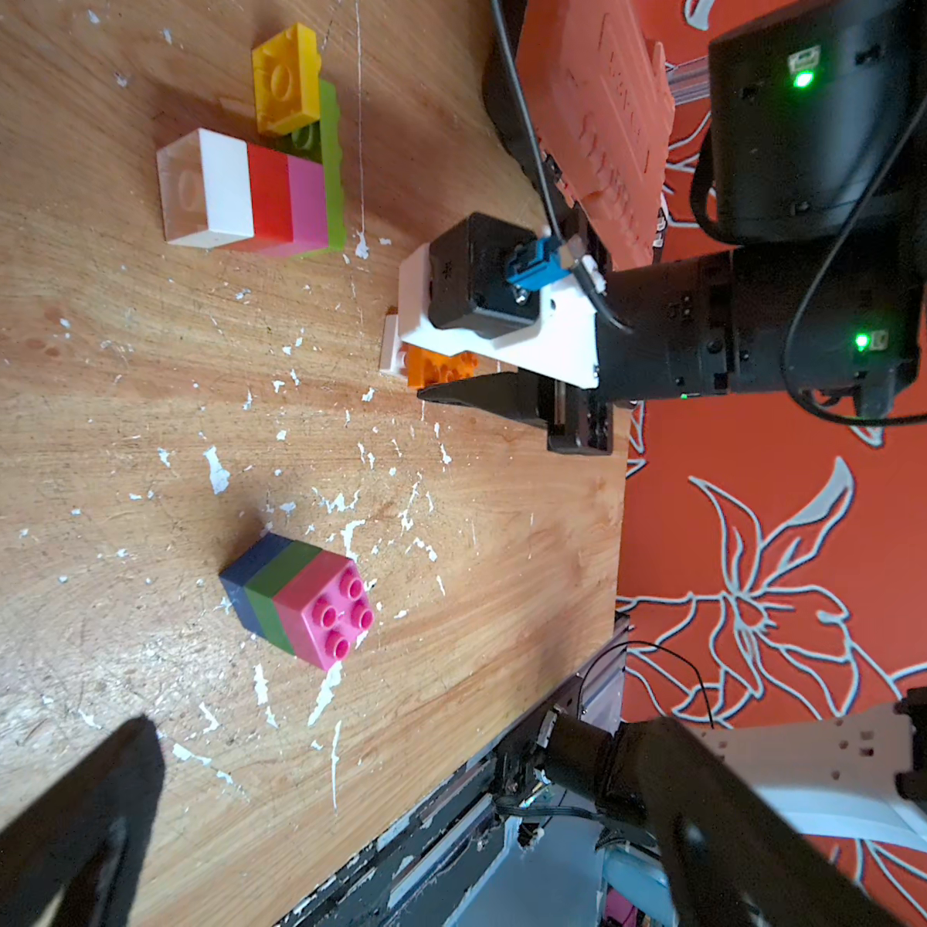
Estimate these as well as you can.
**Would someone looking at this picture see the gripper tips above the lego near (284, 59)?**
no

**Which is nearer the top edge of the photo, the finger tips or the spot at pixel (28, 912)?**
the finger tips

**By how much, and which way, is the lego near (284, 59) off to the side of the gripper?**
left by 1.9in

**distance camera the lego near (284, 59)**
8.5in

